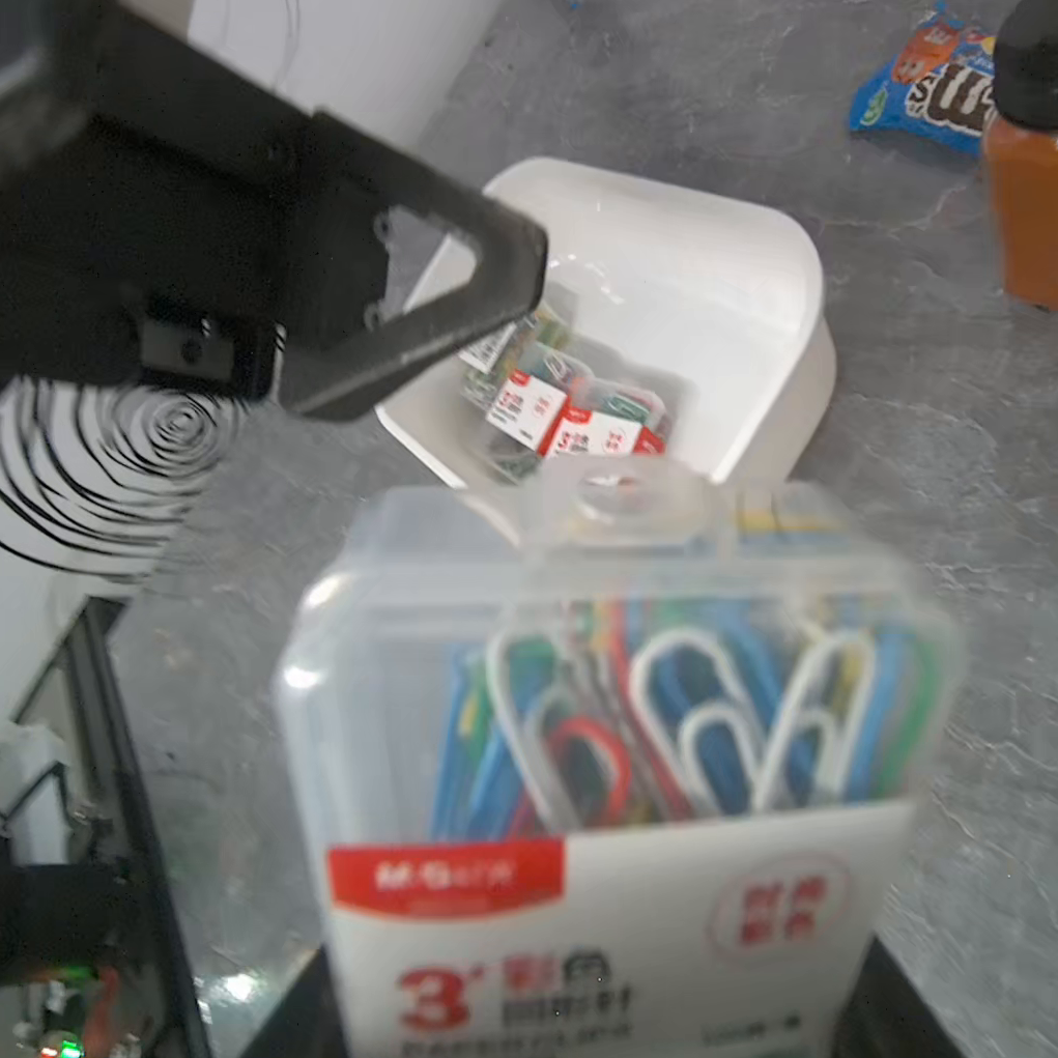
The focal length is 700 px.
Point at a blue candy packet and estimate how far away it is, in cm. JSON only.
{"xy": [924, 97], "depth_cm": 31.4}
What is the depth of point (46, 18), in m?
0.06
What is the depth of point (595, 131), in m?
0.47
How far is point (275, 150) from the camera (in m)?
0.16
